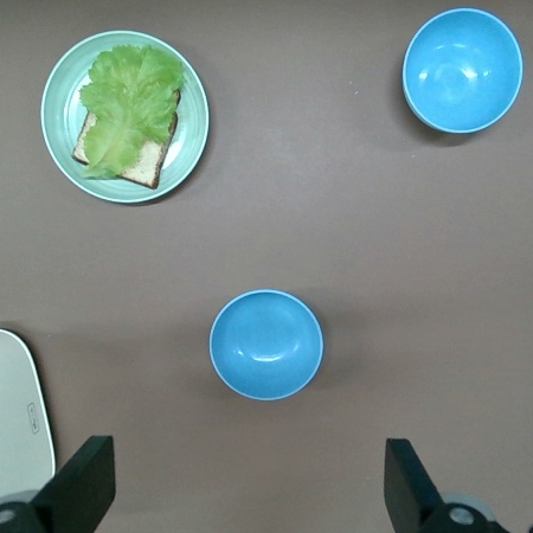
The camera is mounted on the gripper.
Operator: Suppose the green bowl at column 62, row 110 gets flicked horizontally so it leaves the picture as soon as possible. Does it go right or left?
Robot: left
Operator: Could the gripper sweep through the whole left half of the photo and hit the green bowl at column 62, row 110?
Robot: yes
